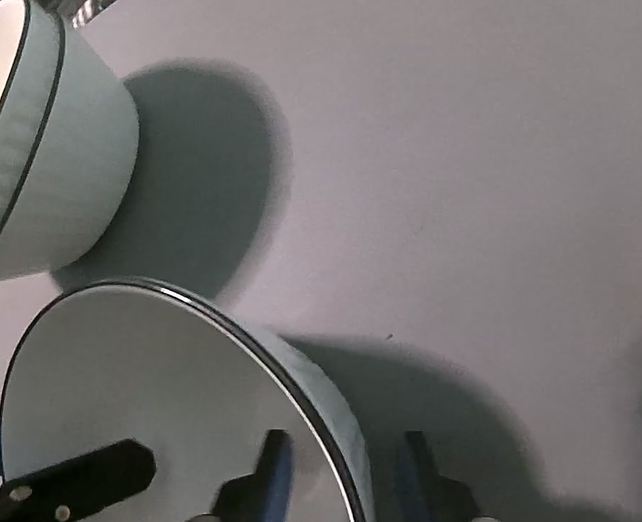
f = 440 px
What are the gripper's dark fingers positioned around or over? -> A round, pale object with a dark rim
So how far away from us is the grey table located at (500,158) in this picture? (in cm) Round it. -> 14
whats closer to the camera point (316,334) or point (158,56) -> point (316,334)
Depth reading at point (29,21)? (in cm) Round it. -> 11
How far back from the lens is the spot located at (187,486)? (in cm) Round it. -> 14
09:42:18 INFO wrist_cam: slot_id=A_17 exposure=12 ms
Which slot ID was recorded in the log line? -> A_17
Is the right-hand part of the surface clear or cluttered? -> It is mostly clear, with just shadows and no large objects on it.
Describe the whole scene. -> Two pale, rounded objects with dark edging sit on a plain light surface, one at the upper left and one at the lower left. Both cast soft, dark shadows to their right. Black gripper parts reach in along the bottom edge.
